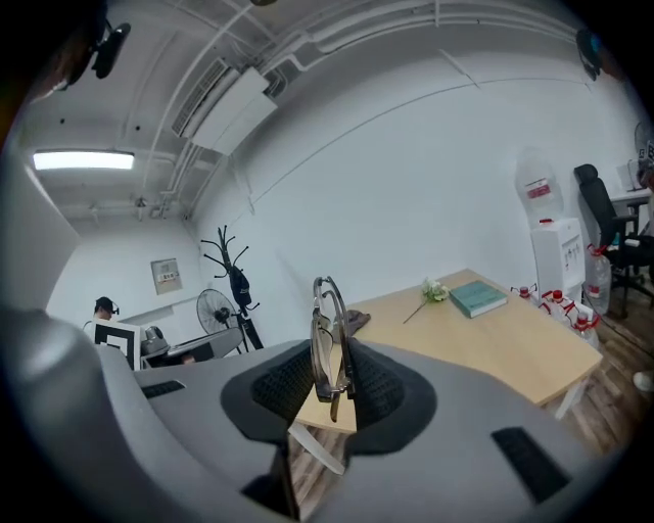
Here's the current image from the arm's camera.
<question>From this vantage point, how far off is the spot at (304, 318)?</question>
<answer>Roughly 1.766 m.</answer>
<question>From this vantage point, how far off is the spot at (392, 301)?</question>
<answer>Roughly 1.021 m.</answer>
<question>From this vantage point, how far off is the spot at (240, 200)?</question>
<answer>Roughly 2.010 m.</answer>
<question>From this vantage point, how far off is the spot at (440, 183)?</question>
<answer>Roughly 0.997 m.</answer>
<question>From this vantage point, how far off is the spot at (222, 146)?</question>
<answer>Roughly 1.527 m.</answer>
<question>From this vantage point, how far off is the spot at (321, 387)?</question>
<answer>Roughly 0.088 m.</answer>
